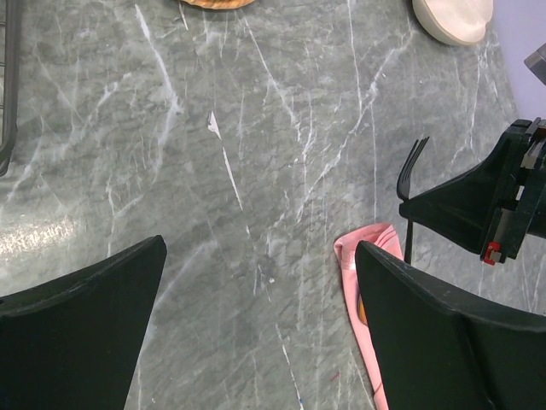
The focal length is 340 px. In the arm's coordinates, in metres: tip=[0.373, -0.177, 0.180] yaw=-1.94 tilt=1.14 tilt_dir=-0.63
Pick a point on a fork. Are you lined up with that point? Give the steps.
Fork: at (404, 178)
Spot straight below the gripper: (174, 257)
Error right in the image ≈ 0.196 m
Error up in the image ≈ 0.078 m
Image right, in the arm's axes = (cos(yaw), sin(yaw)) = (cos(-1.94), sin(-1.94)) = (-0.361, -0.933)
Image up, in the arm's axes = (-sin(yaw), cos(yaw)) = (0.933, -0.361)
Move = error right × image right + error up × image up = 0.196 × (-0.361, -0.933) + 0.078 × (0.933, -0.361) = (0.002, -0.211) m
Target = tip + move = (0.373, -0.177) + (0.002, -0.211) = (0.375, -0.388) m
Distance to move = √(0.002² + (-0.211)²) = 0.211 m
Lined up (within 0.02 m)? 0.211 ≥ 0.02, so no
